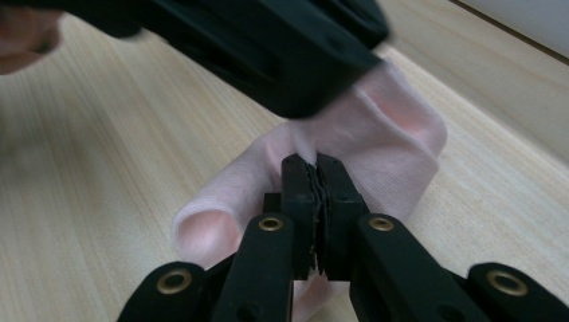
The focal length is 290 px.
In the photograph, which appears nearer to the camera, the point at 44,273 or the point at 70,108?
the point at 44,273

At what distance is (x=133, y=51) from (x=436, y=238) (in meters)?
0.192

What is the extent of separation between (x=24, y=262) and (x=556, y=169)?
9.24 inches

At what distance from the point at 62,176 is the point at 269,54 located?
152 millimetres

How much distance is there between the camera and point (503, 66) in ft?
0.442

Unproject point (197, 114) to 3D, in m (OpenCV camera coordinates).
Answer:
(-0.045, -0.024, 0.153)

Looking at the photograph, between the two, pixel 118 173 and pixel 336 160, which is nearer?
pixel 336 160

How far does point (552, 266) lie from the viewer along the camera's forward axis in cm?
10.3

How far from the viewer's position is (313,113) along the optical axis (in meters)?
0.064

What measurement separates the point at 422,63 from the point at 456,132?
1.54 inches

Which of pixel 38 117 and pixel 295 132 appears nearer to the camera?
pixel 295 132

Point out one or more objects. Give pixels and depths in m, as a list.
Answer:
- sock (395,146): 0.088 m

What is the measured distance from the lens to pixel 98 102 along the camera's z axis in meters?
0.167

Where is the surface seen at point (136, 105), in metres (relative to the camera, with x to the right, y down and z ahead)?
(-0.082, -0.031, 0.162)

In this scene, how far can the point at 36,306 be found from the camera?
0.418 ft

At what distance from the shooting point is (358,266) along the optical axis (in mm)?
68

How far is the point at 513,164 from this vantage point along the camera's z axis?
118mm

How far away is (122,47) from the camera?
0.596ft
